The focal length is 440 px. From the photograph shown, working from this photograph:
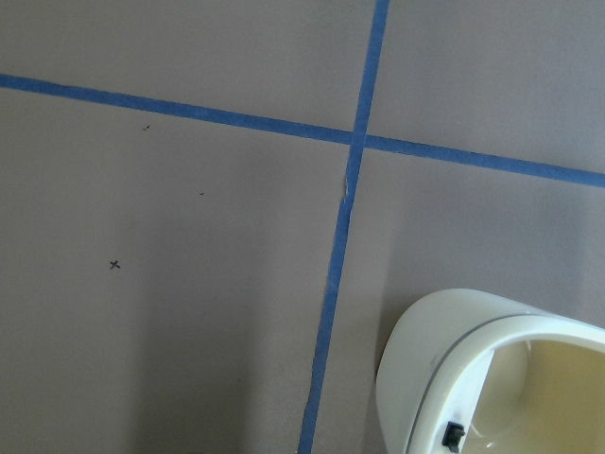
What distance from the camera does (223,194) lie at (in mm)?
332

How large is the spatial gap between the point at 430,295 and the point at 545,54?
7.98 inches

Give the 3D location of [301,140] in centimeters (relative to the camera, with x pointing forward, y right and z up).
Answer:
(33.1, -0.2, 6.4)

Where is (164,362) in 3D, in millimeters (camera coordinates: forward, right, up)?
(334, -106, -105)

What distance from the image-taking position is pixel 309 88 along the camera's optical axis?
33.1 centimetres

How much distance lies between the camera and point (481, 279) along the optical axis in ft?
1.090

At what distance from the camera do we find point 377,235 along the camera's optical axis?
33.2cm

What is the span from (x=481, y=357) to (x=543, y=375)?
164 mm

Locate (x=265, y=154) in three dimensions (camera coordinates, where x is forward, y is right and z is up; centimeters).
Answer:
(33.1, -2.9, 5.4)

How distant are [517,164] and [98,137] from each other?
31.8 centimetres

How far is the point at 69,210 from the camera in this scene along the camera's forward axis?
13.08 inches

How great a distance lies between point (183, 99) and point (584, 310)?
0.344 meters

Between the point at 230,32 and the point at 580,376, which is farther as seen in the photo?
the point at 230,32

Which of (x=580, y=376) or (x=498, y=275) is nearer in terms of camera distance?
(x=580, y=376)

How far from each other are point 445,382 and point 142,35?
1.031 feet

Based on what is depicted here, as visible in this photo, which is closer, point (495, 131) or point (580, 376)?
point (580, 376)

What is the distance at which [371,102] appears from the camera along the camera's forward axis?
33.1 cm

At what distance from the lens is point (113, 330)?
0.333m

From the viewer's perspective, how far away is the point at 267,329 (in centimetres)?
33.3

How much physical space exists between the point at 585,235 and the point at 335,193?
0.193 meters

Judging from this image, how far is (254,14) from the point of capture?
0.330 meters
